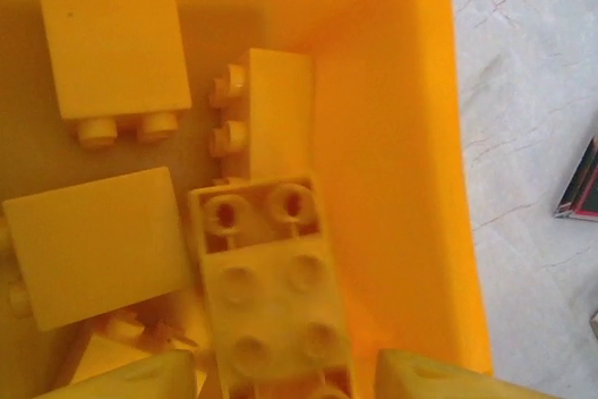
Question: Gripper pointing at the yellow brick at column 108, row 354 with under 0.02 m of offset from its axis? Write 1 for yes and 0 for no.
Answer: 0

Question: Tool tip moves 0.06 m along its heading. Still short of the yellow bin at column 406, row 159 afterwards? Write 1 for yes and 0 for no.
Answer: 0

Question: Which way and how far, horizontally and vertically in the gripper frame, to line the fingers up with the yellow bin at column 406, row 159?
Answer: 0.027 m to the right, 0.038 m up

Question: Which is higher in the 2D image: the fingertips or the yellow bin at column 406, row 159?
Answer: the yellow bin at column 406, row 159

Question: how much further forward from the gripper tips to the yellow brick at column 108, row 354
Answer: ~0.014 m

